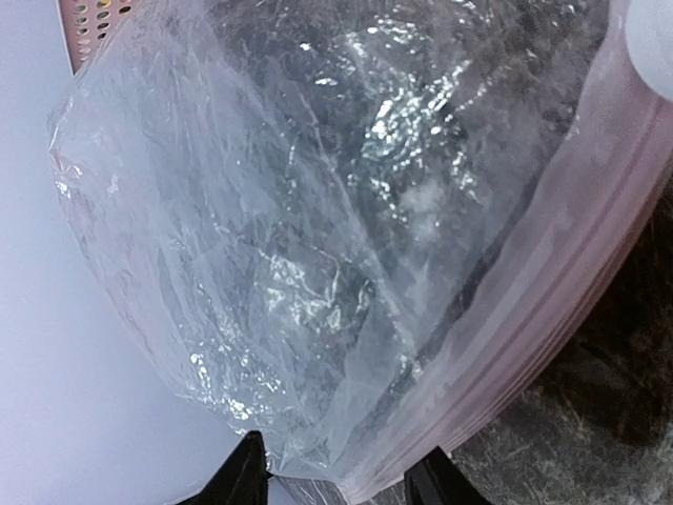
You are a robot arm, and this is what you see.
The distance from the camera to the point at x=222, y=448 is 62.4 cm.
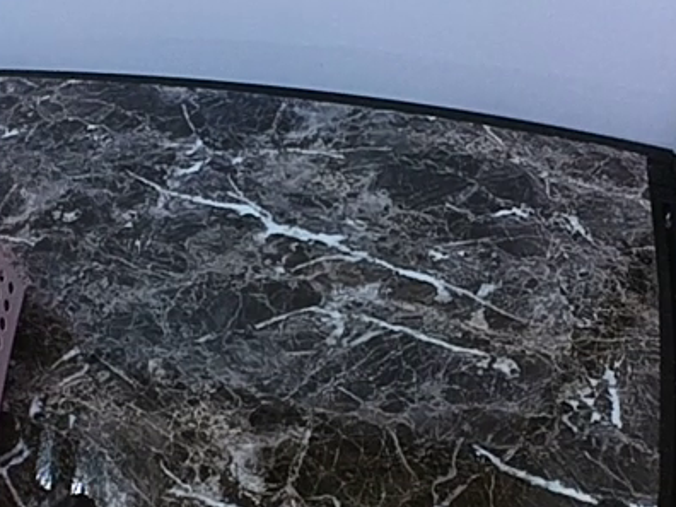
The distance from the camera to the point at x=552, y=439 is 31.4 cm.
